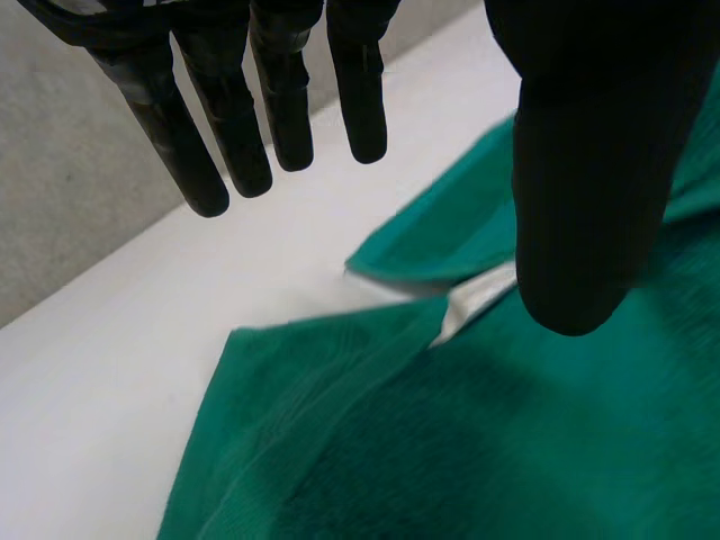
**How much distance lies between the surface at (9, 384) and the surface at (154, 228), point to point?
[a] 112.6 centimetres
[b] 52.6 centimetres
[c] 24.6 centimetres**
c

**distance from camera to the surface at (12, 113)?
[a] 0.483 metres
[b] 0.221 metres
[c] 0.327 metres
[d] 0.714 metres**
a

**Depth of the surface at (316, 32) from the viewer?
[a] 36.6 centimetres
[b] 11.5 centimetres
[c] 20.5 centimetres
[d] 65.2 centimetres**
d

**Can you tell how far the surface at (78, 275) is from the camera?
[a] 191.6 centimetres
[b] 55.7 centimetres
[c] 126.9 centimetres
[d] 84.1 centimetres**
b

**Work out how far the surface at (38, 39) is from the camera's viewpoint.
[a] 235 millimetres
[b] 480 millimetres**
b

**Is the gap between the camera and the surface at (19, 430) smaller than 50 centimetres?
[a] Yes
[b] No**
a

